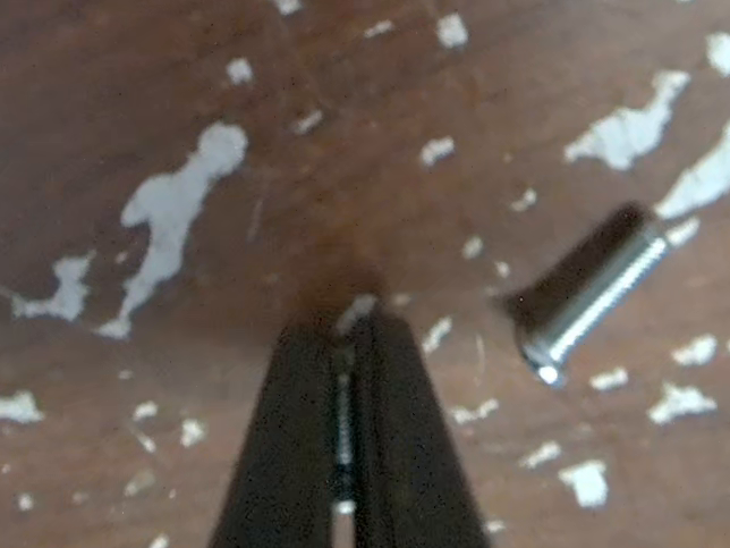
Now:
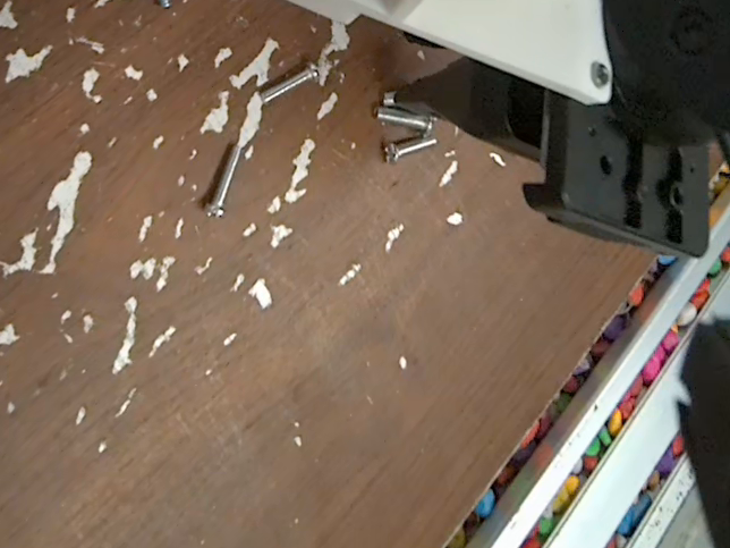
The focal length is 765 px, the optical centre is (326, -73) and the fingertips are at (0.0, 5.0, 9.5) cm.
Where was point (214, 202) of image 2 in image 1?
[552, 323]
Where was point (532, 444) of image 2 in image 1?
out of view
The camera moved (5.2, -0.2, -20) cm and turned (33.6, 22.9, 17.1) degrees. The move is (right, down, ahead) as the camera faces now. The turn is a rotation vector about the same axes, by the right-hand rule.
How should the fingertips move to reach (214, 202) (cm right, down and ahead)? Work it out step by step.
In image 1: (552, 323)
Lens distortion: small
Corrected for the turn = (552, 323) rotated by (-33.6, -22.9, -17.1) degrees = (539, 1052)
Parallax in y = 1052 - 202 = 850 px
Pixels from centre = 1052 - (-73) = 1125 px
Depth = (focal length · move down - pixels from centre · move ahead) / parallax = (765 · (-0.2) - 1125 · (-20)) / 850 = (-153 - (-22500)) / 850 = 22347 / 850 = 26.3 cm
Right of the camera ≈ -3.8 cm
Down from the camera ≈ 8.8 cm
Offset = (right, down, depth) - fingertips = (-3.8, 8.8, 26.3) - (0.0, 5.0, 9.5) = (-3.8, 3.8, 16.8) cm
Between the fingers? no
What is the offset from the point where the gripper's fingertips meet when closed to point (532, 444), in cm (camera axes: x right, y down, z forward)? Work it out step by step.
In image 1: out of view, so can't triangulate
Depth ≈ 29.7 cm
Right of the camera ≈ 8.0 cm
Down from the camera ≈ 18.8 cm
Offset = (right, down, depth) - fingertips = (8.0, 18.8, 29.7) - (0.0, 5.0, 9.5) = (8.0, 13.8, 20.2) cm
Between the fingers? no
